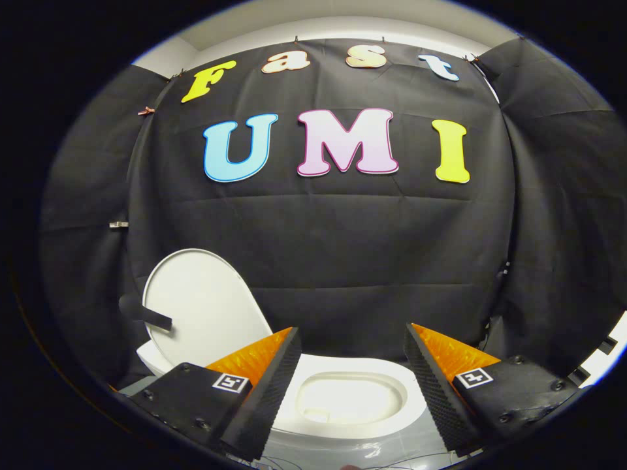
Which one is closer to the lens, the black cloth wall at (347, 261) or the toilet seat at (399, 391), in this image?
The toilet seat, by the look of it.
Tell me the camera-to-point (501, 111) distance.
It's roughly 577 mm from the lens.
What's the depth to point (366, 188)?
Approximately 705 mm.
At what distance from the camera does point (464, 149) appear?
About 642 mm.
